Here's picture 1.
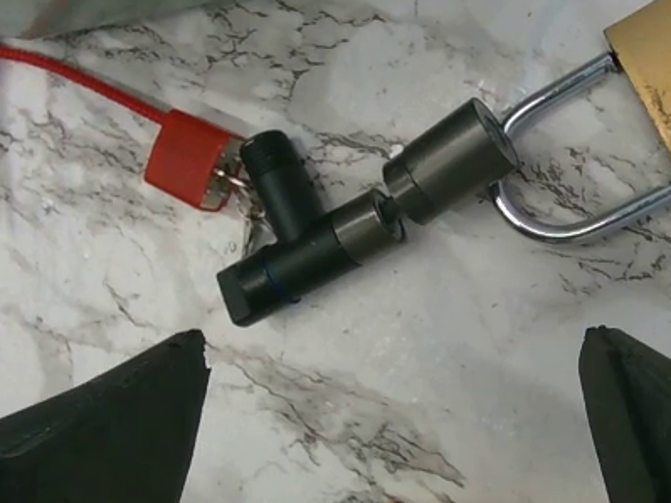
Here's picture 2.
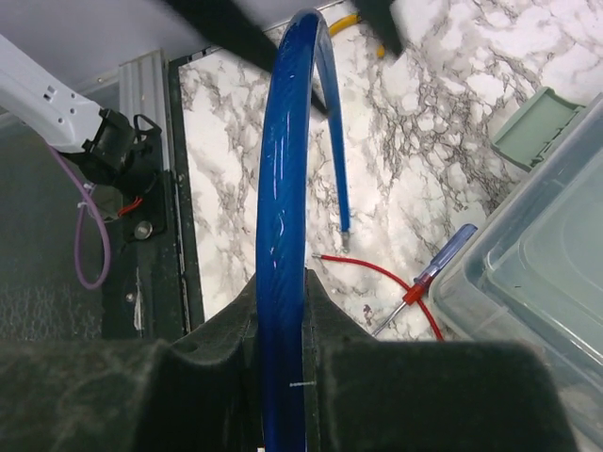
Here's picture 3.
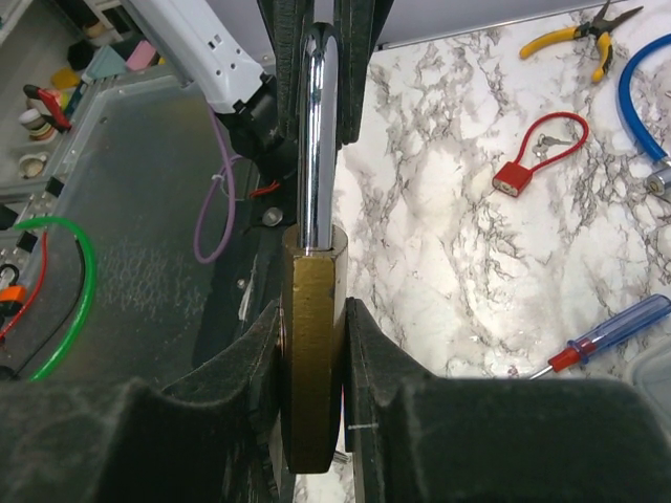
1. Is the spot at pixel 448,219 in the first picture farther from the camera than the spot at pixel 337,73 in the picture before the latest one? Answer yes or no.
No.
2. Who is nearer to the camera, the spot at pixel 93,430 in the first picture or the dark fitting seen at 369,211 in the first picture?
spot at pixel 93,430 in the first picture
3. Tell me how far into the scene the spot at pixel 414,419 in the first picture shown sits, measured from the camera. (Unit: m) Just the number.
0.259
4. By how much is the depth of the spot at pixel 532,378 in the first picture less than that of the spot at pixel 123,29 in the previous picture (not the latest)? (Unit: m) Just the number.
0.420
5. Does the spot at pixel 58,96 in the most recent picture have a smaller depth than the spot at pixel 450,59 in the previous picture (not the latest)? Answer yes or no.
No.
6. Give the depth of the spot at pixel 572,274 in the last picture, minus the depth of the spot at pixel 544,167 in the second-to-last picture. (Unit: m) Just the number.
0.174
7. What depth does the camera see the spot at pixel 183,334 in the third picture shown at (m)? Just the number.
0.525
